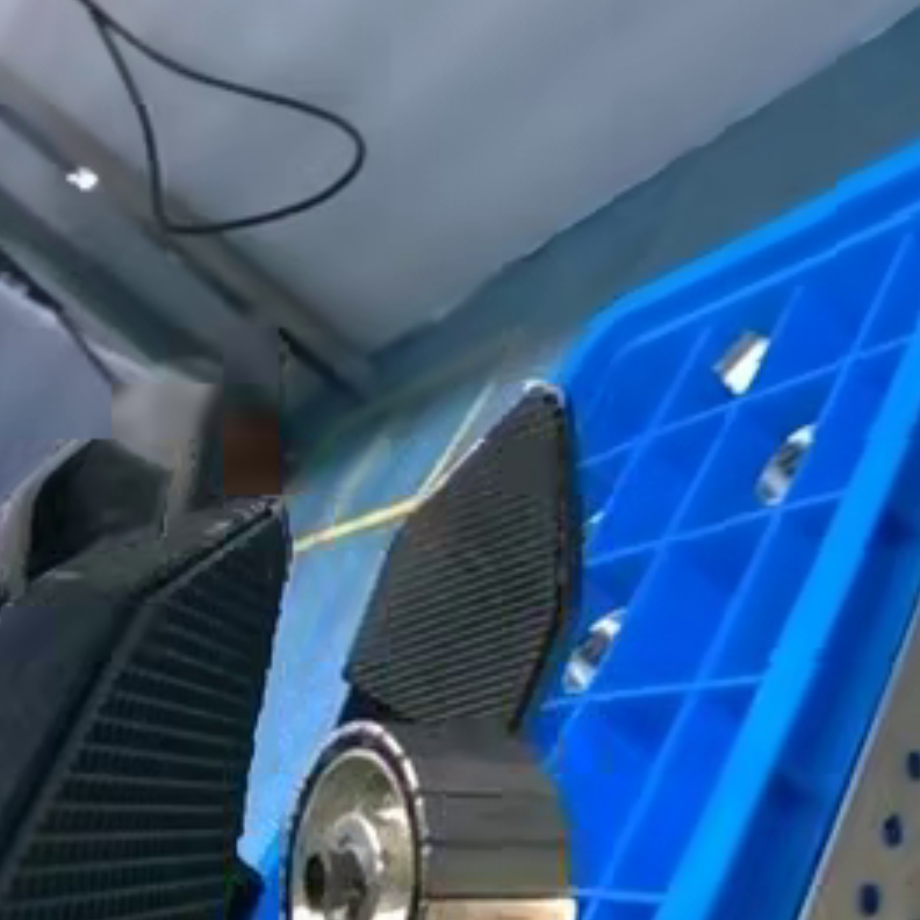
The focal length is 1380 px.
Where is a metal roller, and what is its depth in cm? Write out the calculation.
Location: (430, 904)
Opposite edges: (287, 883), (566, 883)
Apparent size = 566 - 287 = 279 px
True size: about 3.6 cm
Distance from the camera = focal length * true size / apparent size = 1380 * 3.6 / 279 = 17.8 cm
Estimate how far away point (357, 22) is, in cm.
85.3
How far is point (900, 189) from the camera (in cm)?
44.5
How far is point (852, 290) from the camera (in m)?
0.458
